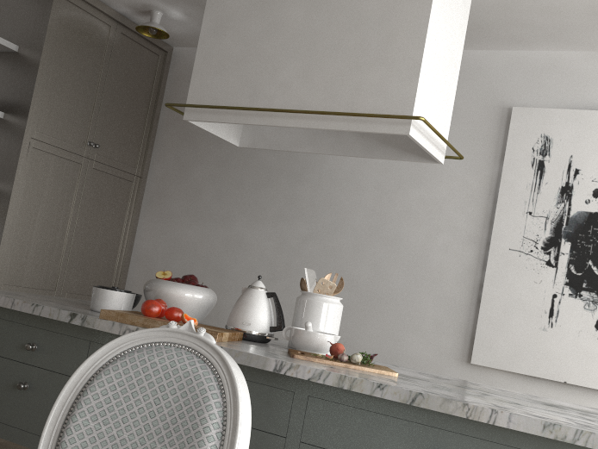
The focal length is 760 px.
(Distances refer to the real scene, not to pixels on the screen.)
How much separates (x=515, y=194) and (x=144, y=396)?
3.00 m

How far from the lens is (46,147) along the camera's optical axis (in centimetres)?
417

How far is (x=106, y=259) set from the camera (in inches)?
186

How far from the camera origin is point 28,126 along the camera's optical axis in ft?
13.2

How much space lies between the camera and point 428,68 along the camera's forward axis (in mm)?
2556

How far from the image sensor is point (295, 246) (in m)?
4.37

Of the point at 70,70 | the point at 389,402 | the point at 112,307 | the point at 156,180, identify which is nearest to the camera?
the point at 389,402

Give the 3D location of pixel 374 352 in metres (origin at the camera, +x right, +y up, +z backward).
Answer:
(0.40, -0.68, -4.06)

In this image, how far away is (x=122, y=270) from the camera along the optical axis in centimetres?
484

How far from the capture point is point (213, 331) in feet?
7.74

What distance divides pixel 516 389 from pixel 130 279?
8.07 feet

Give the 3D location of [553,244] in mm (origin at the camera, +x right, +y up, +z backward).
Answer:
(1231, -96, -3710)

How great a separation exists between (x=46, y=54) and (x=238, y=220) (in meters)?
1.41

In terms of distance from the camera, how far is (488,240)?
3.89 metres

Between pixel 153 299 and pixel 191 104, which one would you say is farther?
pixel 191 104

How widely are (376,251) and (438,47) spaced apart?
1.71 meters

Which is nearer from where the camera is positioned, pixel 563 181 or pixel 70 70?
pixel 563 181

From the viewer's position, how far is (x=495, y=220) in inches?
152

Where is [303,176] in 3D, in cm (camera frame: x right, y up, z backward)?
(3, 28, -443)

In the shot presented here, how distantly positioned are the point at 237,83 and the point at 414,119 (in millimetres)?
728

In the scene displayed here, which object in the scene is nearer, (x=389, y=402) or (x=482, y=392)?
(x=389, y=402)

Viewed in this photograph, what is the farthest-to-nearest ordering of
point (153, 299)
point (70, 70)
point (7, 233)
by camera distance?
point (70, 70), point (7, 233), point (153, 299)

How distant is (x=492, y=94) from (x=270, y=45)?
5.49 feet
